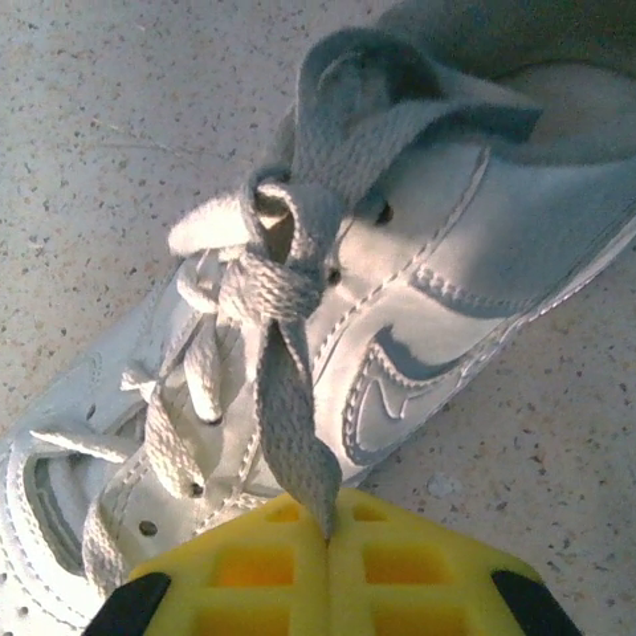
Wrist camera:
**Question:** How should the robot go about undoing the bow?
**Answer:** Grip a loose end of the lace firmly and pull it slowly away from the knot.

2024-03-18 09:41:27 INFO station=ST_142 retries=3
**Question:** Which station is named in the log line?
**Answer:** ST_142

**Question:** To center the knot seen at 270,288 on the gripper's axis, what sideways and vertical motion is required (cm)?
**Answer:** 0.9cm left, 4.4cm up.

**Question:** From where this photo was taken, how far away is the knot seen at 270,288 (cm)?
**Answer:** Around 7.4cm.

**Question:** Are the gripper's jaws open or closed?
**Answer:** The gripper looks closed.

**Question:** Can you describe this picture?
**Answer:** A yellow gripper is at the tip of a lace on a worn white shoe, which lies on a pale speckled surface.

